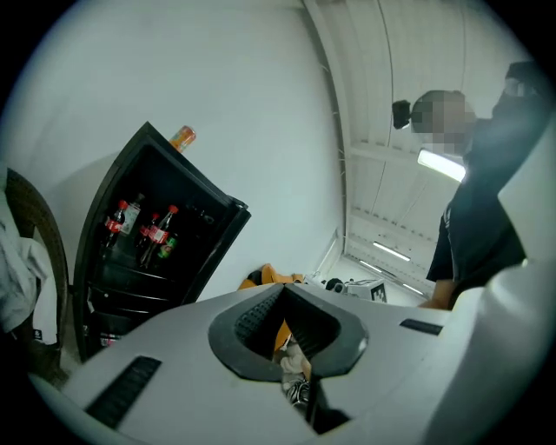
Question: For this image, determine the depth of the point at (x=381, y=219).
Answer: 2.73m

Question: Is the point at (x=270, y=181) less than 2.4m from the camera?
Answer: Yes

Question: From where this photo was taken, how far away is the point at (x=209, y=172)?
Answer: 0.67m

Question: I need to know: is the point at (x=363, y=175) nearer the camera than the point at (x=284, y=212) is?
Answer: No

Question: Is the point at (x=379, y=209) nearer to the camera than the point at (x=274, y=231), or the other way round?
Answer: The point at (x=274, y=231)

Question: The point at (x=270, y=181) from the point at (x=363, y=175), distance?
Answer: 1.99m

